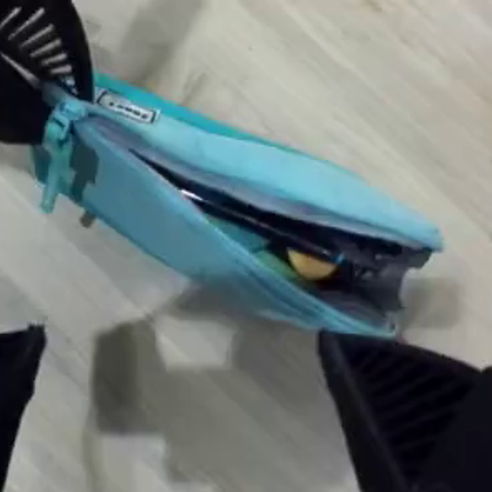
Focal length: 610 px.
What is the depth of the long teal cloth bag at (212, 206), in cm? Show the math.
Real size: about 19.4 cm
Opposite edges: (44, 141), (401, 280)
Size in the image = sqrt((401 - 44)^2 + (280 - 141)^2) = 383 px
Distance from the camera = focal length * real size / size in the image = 610 * 19.4 / 383 = 30.9 cm
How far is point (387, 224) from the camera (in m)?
0.290
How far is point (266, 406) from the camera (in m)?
0.383
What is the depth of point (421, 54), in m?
0.375
